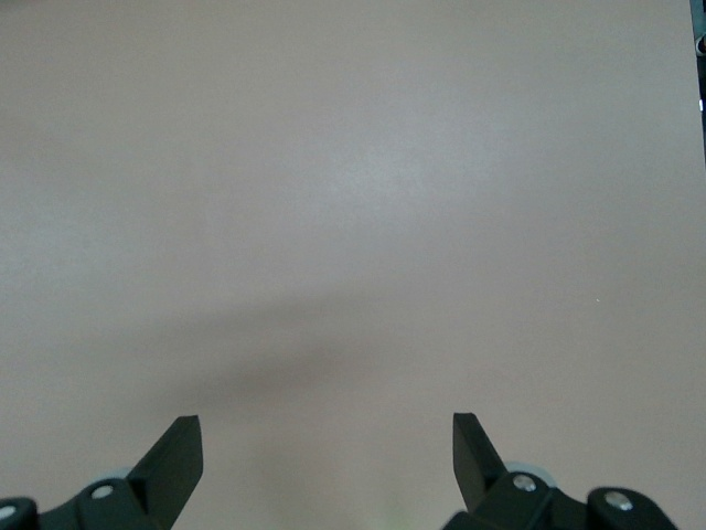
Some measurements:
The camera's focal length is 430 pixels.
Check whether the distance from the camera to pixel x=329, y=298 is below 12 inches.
No
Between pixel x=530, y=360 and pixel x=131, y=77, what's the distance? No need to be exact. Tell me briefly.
About 29 inches, straight-line.
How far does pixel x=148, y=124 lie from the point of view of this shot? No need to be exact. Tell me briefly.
About 25 inches.
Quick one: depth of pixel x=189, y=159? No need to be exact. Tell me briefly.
25 inches, roughly.
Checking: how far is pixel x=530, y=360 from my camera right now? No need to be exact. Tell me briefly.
I'd say 26 inches.
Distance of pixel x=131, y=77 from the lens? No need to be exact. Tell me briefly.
About 24 inches.
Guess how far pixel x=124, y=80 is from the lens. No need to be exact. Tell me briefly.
It's roughly 24 inches from the lens.
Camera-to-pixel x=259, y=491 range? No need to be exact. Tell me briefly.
Around 26 inches.
